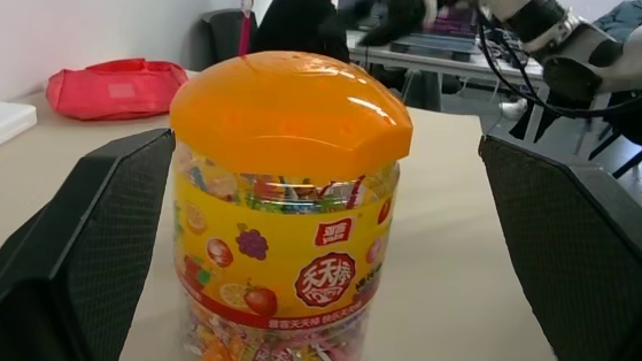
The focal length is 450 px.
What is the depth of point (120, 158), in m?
0.075
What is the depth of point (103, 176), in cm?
7.0
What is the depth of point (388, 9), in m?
0.416
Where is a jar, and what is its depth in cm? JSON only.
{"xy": [283, 231], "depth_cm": 21.7}
